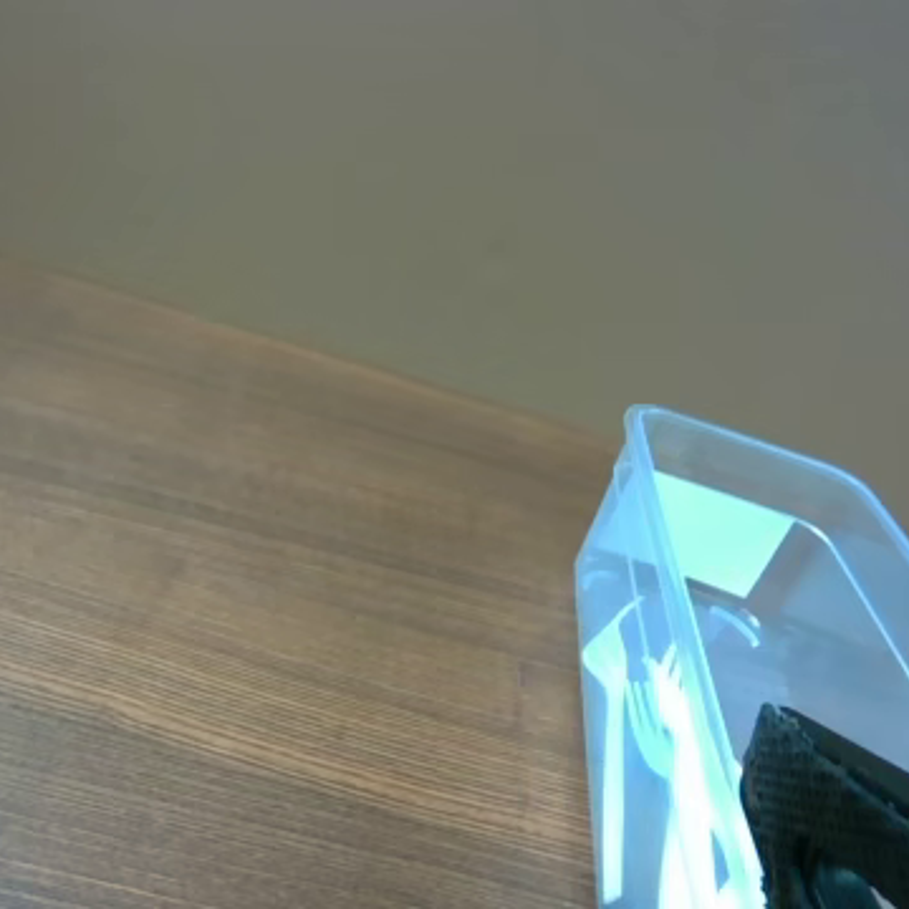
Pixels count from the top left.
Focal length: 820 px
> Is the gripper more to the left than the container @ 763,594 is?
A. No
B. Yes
B.
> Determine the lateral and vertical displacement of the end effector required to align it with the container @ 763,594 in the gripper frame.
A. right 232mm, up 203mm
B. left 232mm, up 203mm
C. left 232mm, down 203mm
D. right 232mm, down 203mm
D.
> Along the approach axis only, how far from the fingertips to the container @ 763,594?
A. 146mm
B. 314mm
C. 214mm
B.
